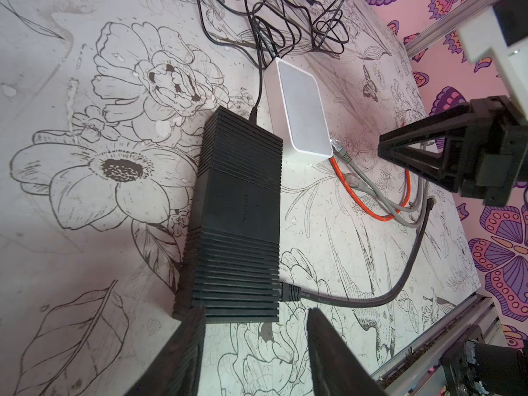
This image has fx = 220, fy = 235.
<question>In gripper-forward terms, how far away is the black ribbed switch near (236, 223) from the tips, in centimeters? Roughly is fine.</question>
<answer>7</answer>
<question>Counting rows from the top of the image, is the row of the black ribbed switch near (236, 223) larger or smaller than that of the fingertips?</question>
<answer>smaller</answer>
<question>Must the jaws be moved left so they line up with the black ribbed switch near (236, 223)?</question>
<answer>yes</answer>
